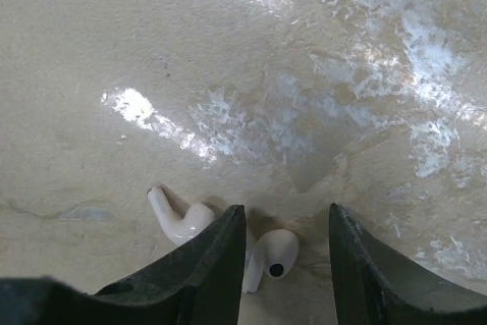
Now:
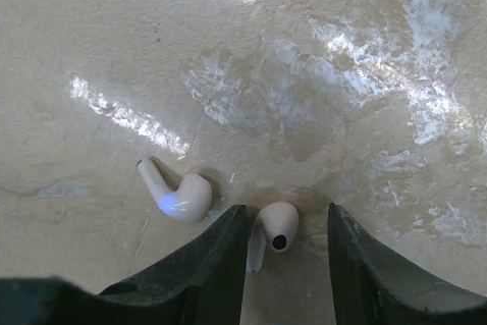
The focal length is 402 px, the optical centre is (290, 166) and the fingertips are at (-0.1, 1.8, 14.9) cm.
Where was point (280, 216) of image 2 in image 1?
[281, 242]
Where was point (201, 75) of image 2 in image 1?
[207, 109]
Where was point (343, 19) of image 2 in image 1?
[344, 55]
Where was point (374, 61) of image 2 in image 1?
[374, 95]
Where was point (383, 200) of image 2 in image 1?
[385, 231]
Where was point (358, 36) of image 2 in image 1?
[358, 70]
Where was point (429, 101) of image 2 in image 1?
[430, 134]
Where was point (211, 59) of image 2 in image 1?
[217, 93]
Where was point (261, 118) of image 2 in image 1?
[264, 150]
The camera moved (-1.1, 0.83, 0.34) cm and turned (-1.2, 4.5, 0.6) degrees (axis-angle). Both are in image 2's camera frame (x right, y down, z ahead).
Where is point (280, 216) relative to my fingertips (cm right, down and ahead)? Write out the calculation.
In image 1: (281, 242)
Lens distortion: small
With the camera's turn undone = (281, 242) rotated by (1.2, -4.5, -0.6) degrees = (250, 234)
Disparity in x = 250 - 280 = -30 px
Pixels from centre = 250 - 290 = -40 px
Depth = (focal length * move right - pixels from centre * move ahead) / disparity = (402 * (-1.1) - (-40) * 0.34) / (-30) = (-442.2 - (-13.6)) / (-30) = -428.6 / (-30) = 14.3 cm
Right of the camera = (x - centre x) * depth / focal length = (280 - 290) * 14.3 / 402 = -0.4 cm
Down from the camera = (y - centre y) * depth / focal length = (216 - 166) * 14.3 / 402 = 1.8 cm
Offset = (right, down, depth) - fingertips = (-0.4, 1.8, 14.3) - (-0.1, 1.8, 14.9) = (-0.3, 0.0, -0.6) cm
Between the fingers? yes
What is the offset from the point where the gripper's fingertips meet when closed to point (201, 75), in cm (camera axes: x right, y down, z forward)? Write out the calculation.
In image 1: (207, 109)
Lens distortion: small
With the camera's turn undone = (207, 109) rotated by (1.2, -4.5, -0.6) degrees = (172, 100)
Disparity in x = 172 - 201 = -29 px
Pixels from centre = 172 - 290 = -118 px
Depth = (focal length * move right - pixels from centre * move ahead) / disparity = (402 * (-1.1) - (-118) * 0.34) / (-29) = (-442.2 - (-40.12)) / (-29) = -402.08 / (-29) = 13.9 cm
Right of the camera = (x - centre x) * depth / focal length = (201 - 290) * 13.9 / 402 = -3.1 cm
Down from the camera = (y - centre y) * depth / focal length = (75 - 166) * 13.9 / 402 = -3.1 cm
Offset = (right, down, depth) - fingertips = (-3.1, -3.1, 13.9) - (-0.1, 1.8, 14.9) = (-3.0, -4.9, -1.0) cm
Between the fingers? no
